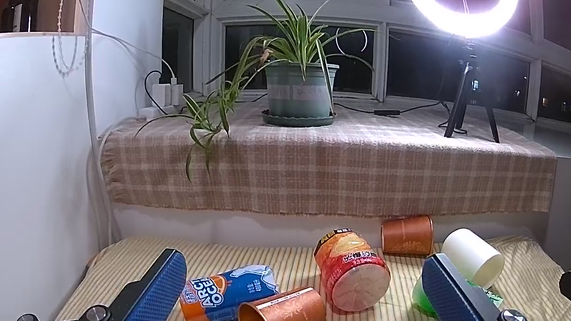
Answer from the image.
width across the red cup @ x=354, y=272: 8 cm.
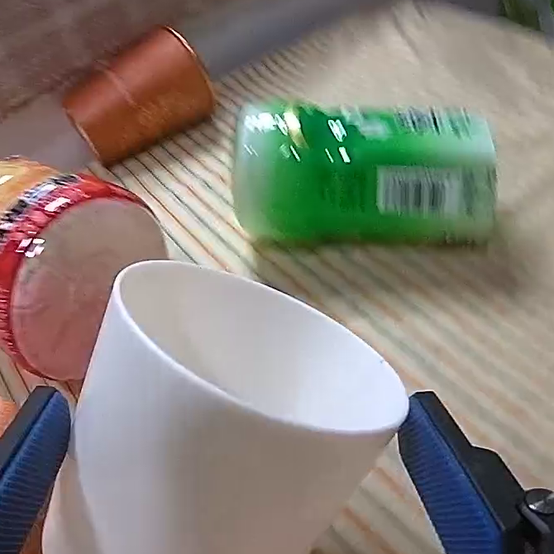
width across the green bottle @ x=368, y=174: 6 cm.
